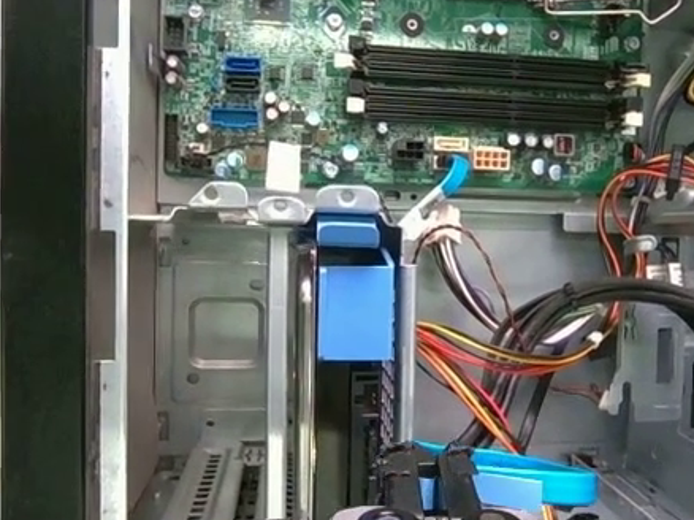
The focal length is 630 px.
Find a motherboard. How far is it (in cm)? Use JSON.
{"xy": [358, 29], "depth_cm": 31.2}
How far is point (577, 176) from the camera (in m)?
0.332
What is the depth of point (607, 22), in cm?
32.8
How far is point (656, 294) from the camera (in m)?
0.266
